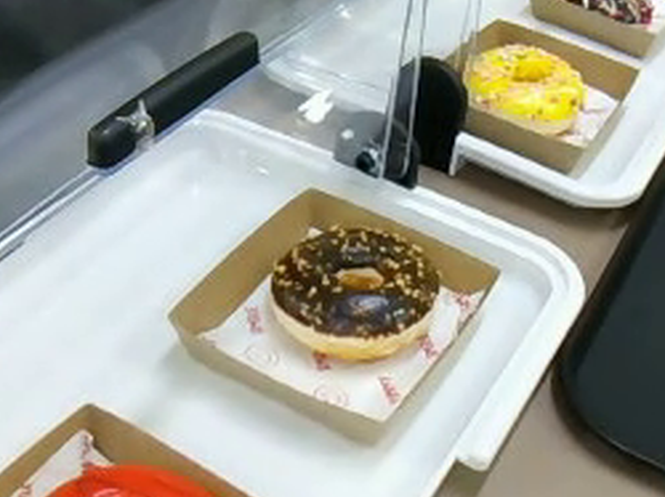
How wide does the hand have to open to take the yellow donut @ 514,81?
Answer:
The yellow donut @ 514,81 is approximately 8.9 cm in width.
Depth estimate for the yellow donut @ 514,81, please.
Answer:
The yellow donut @ 514,81 sits 70.1 cm from the camera.
